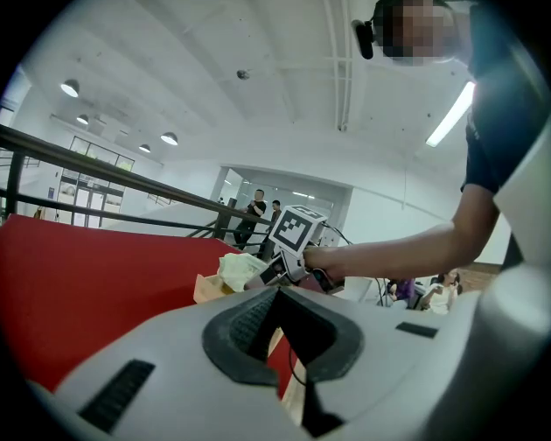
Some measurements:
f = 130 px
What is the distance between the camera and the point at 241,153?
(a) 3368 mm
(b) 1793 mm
a
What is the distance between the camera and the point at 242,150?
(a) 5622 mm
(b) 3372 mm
b
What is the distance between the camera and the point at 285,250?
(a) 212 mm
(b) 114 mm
a
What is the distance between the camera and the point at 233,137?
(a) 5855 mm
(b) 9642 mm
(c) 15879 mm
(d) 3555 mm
d
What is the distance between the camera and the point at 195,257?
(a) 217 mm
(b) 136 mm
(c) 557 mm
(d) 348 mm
c
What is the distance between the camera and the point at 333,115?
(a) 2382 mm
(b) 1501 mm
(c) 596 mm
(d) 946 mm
a
